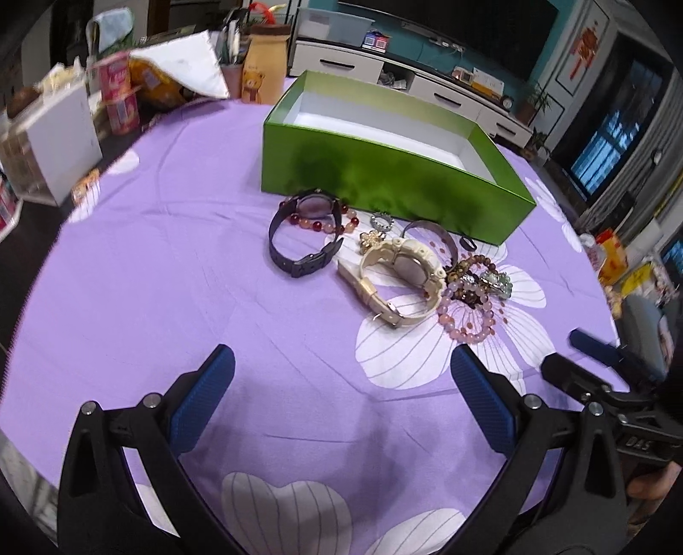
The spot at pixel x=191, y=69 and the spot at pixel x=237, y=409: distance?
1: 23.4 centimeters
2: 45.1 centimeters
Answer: 2
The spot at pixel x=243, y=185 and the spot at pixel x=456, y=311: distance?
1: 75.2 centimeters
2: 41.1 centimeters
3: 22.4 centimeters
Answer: 3
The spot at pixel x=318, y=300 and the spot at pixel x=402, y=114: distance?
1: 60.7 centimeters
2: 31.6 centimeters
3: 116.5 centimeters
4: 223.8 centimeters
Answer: 2
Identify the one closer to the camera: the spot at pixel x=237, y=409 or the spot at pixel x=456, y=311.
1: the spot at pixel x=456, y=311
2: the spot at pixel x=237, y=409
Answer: 2
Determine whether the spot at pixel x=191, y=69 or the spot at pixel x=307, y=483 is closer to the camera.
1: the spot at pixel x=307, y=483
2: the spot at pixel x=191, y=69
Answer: 1
